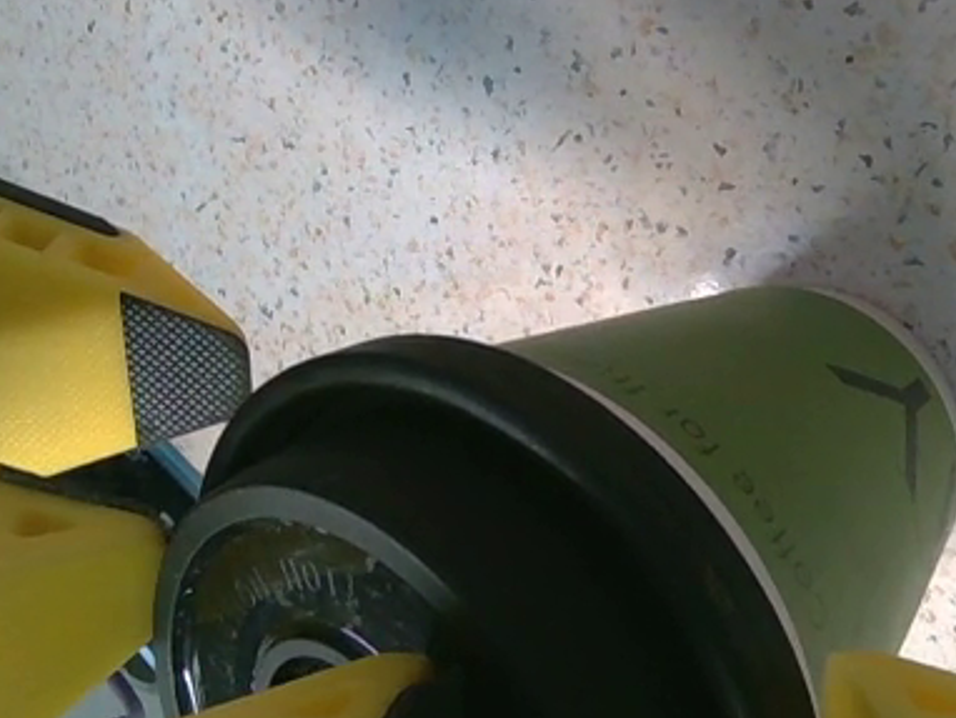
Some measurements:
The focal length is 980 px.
Prompt: Working rightmost-first in the camera view, which should be grasped before the other, the green paper cup at (819,451) or the black lid at (556,551)?
Response: the green paper cup

Prompt: Poking the green paper cup at (819,451) so it moves away from the image's vertical centre line: right or left side?
Response: left

